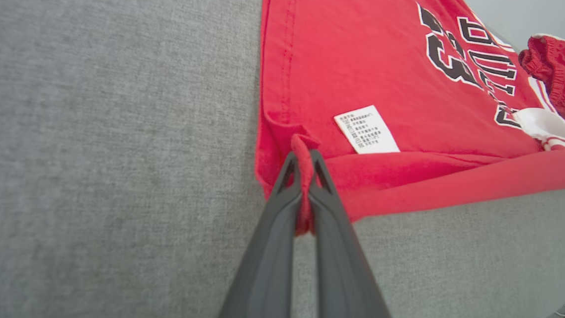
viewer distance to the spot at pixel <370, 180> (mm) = 126
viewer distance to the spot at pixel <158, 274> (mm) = 85
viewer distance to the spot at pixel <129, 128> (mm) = 90
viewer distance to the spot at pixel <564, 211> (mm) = 232
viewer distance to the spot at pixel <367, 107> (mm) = 141
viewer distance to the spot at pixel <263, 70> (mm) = 120
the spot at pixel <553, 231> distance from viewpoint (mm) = 210
